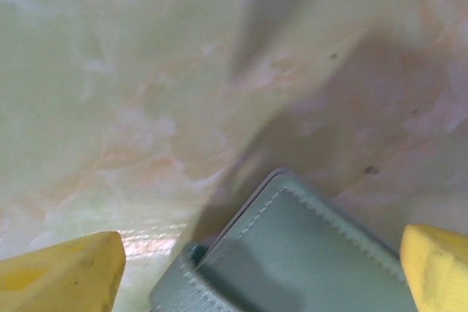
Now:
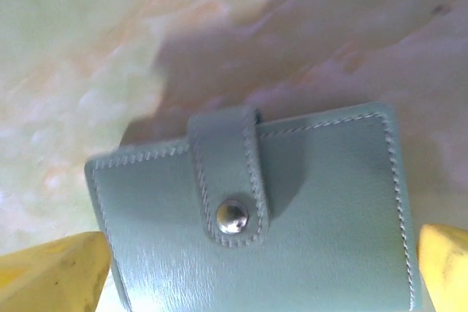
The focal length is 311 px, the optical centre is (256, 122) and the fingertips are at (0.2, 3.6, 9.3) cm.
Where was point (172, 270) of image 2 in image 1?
out of view
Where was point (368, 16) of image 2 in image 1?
[310, 174]
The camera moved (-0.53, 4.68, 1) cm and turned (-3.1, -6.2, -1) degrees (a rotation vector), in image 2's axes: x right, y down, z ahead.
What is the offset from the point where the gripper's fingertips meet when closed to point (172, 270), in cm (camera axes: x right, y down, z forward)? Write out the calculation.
Match in image 1: out of view, so can't triangulate
Depth by eye ≈ 10.6 cm
Right of the camera = (x − centre x) × depth ÷ focal length = (172 − 256) × 10.6 ÷ 311 = -2.9 cm
Down from the camera = (y − centre y) × depth ÷ focal length = (270 − 122) × 10.6 ÷ 311 = 5.0 cm
Offset = (right, down, depth) − fingertips = (-2.9, 5.0, 10.6) − (0.2, 3.6, 9.3) = (-3.1, 1.4, 1.3) cm
Between the fingers? maybe
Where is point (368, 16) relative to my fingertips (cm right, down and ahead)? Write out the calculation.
Match in image 1: (310, 174)
Lens distortion: small
Without the rotation = (310, 174) rotated by (3.1, 6.2, 1) degrees = (344, 159)
Disparity in y = 159 − 16 = 143 px
Pixels from centre = 159 − 122 = 37 px
Depth = (focal length × move down − pixels from centre × move ahead) ÷ disparity = (311 × 4.68 − 37 × 1) ÷ 143 = (1455.48 − 37) ÷ 143 = 1418.48 ÷ 143 = 9.9 cm
Right of the camera = (x − centre x) × depth ÷ focal length = (368 − 256) × 9.9 ÷ 311 = 3.6 cm
Down from the camera = (y − centre y) × depth ÷ focal length = (16 − 122) × 9.9 ÷ 311 = -3.4 cm
Offset = (right, down, depth) − fingertips = (3.6, -3.4, 9.9) − (0.2, 3.6, 9.3) = (3.4, -7.0, 0.6) cm
Between the fingers? no
